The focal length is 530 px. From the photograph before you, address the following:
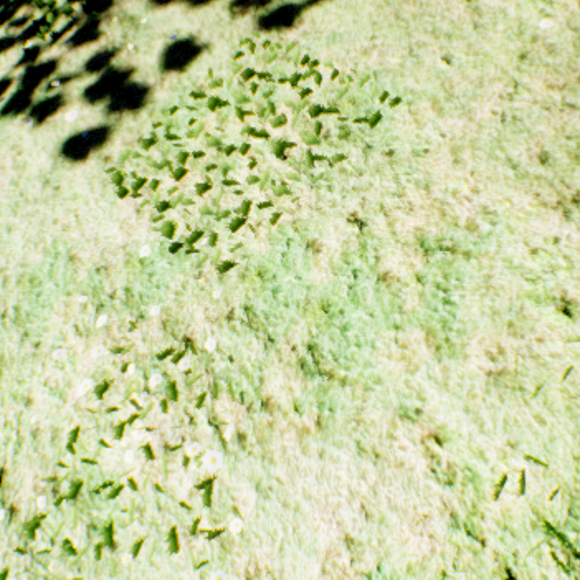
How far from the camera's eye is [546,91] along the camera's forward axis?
258cm

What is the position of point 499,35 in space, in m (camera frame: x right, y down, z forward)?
(1.21, -1.46, 2.84)

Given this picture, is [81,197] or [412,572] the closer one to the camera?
[412,572]

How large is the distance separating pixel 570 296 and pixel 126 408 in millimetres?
2247

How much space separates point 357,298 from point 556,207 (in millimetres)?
1006

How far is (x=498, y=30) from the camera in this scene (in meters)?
2.85

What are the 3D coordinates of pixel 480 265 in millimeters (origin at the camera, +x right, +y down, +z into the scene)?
(879, -120, 2377)

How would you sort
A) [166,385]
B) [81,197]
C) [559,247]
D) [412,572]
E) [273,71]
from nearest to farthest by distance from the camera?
[412,572] < [559,247] < [166,385] < [273,71] < [81,197]

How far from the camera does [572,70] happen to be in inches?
101

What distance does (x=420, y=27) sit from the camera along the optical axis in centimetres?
313

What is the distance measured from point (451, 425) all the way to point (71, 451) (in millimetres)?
1926

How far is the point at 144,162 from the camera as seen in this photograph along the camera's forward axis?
3746mm

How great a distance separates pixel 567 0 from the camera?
8.89 feet

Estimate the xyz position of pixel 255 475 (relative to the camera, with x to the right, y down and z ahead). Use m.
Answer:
(-0.15, 0.82, 2.49)

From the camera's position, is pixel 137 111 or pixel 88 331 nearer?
pixel 88 331

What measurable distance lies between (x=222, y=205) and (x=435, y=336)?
1575mm

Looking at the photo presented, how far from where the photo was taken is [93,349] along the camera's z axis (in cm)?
307

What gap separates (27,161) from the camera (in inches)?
171

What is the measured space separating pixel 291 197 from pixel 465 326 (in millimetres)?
1257

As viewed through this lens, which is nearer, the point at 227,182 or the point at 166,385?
the point at 166,385

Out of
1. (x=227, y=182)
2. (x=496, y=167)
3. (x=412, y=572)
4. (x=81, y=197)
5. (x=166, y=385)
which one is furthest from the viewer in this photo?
(x=81, y=197)

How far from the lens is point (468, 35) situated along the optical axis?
2936mm

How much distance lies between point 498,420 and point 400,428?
1.28 ft
